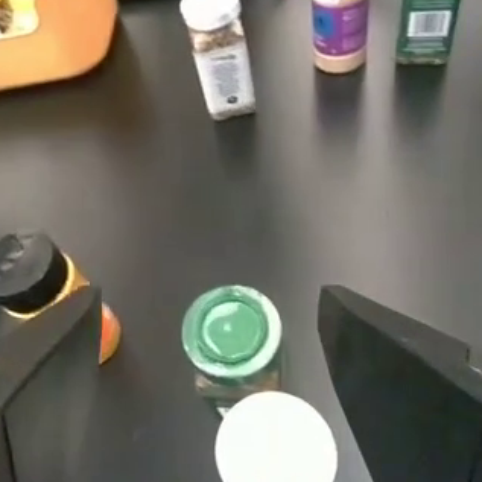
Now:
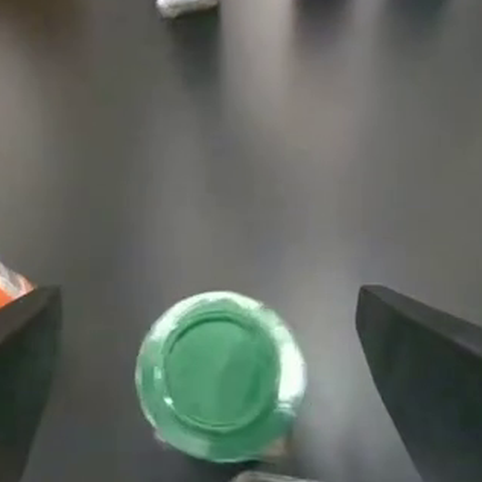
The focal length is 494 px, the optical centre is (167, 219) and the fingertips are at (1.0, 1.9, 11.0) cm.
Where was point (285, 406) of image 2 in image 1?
[269, 350]
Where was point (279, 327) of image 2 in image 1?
[269, 306]
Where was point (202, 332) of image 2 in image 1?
[221, 307]
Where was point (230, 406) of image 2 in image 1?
[235, 348]
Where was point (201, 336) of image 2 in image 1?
[221, 310]
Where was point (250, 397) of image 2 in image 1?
[248, 343]
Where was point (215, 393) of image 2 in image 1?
[227, 340]
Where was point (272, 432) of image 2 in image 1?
[261, 363]
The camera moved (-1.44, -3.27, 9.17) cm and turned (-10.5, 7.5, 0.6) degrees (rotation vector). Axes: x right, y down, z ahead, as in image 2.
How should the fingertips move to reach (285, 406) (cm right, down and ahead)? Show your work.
Same point in image 1: (269, 350)
Lens distortion: small
Without the rotation = (269, 350) rotated by (10.5, -7.5, -0.6) degrees = (202, 254)
Disparity in y = 254 - 406 = -152 px
Pixels from centre = 254 - 219 = 35 px
Depth = (focal length * move down - pixels from centre * move ahead) / disparity = (494 * (-3.27) - 35 * 9.17) / (-152) = (-1615.38 - 320.95) / (-152) = -1936.33 / (-152) = 12.7 cm
Right of the camera = (x - centre x) * depth / focal length = (285 - 167) * 12.7 / 494 = 3.0 cm
Down from the camera = (y - centre y) * depth / focal length = (406 - 219) * 12.7 / 494 = 4.8 cm
From the fingertips = (right, down, depth) - fingertips = (3.0, 4.8, 12.7) - (1.0, 1.9, 11.0) = (2.0, 2.9, 1.7) cm
Would the fingertips close on that exact spot? no
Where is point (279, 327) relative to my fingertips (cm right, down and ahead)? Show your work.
Same point in image 1: (269, 306)
Lens distortion: small
Without the rotation = (269, 306) rotated by (10.5, -7.5, -0.6) degrees = (202, 213)
Disparity in y = 213 - 327 = -114 px
Pixels from centre = 213 - 219 = -6 px
Depth = (focal length * move down - pixels from centre * move ahead) / disparity = (494 * (-3.27) - (-6) * 9.17) / (-114) = (-1615.38 - (-55.02)) / (-114) = -1560.36 / (-114) = 13.7 cm
Right of the camera = (x - centre x) * depth / focal length = (279 - 167) * 13.7 / 494 = 3.1 cm
Down from the camera = (y - centre y) * depth / focal length = (327 - 219) * 13.7 / 494 = 3.0 cm
From the fingertips = (right, down, depth) - fingertips = (3.1, 3.0, 13.7) - (1.0, 1.9, 11.0) = (2.1, 1.1, 2.7) cm
Would the fingertips close on that exact spot? no
